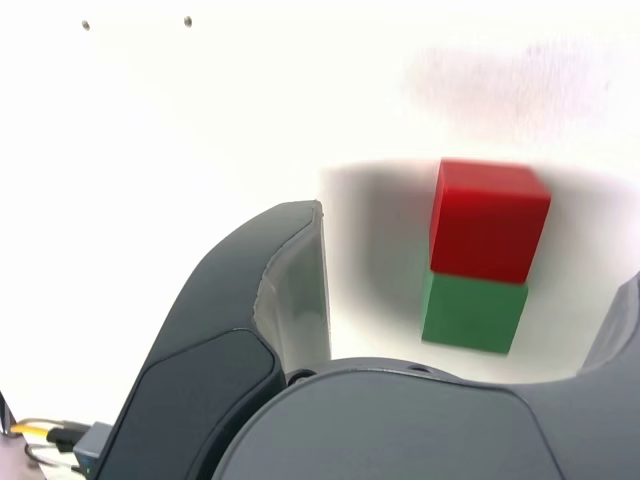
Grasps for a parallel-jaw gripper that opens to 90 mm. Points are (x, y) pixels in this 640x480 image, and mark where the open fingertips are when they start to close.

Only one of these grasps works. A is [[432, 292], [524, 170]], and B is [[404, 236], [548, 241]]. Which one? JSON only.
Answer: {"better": "B", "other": "finger_hits_object"}

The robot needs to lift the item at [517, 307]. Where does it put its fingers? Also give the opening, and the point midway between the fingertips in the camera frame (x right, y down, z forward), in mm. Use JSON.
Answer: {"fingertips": [[408, 243], [543, 256]], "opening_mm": 64, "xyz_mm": [78, 4, 194]}

